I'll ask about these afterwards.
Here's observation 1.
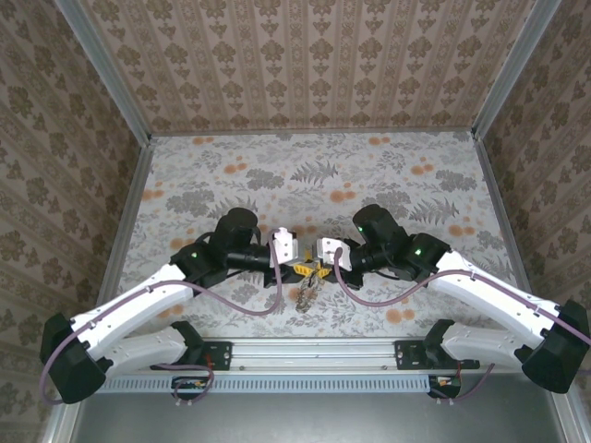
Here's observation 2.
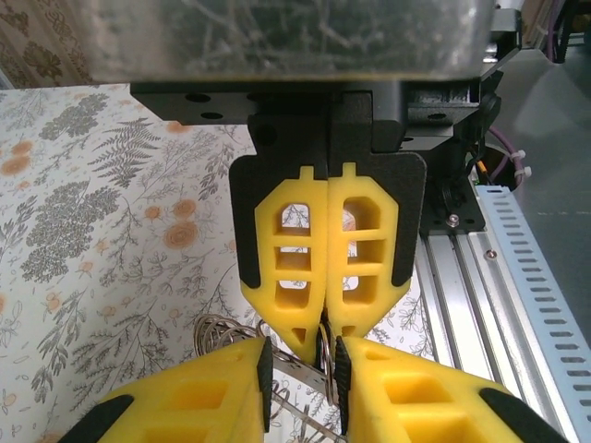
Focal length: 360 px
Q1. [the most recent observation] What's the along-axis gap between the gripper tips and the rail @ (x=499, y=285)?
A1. Around 215 mm

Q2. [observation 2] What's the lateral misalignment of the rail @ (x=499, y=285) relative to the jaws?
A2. 192 mm right

